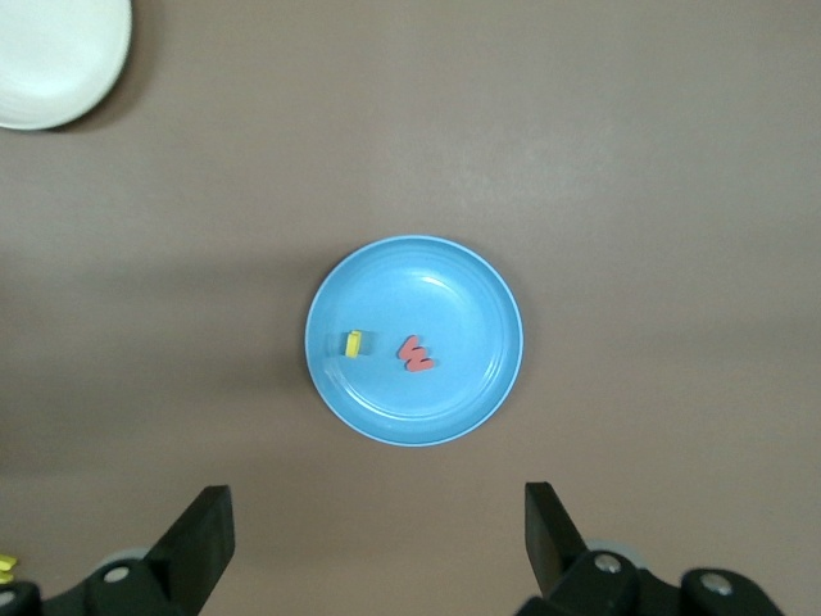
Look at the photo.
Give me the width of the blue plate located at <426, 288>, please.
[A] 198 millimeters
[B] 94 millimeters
A
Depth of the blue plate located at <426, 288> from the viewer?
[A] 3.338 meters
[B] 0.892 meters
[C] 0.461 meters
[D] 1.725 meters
C
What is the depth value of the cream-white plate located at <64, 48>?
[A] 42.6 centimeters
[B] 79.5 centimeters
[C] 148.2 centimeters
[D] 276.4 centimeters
A
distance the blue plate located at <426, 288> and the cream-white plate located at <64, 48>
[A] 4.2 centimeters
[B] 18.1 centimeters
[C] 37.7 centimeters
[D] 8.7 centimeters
C
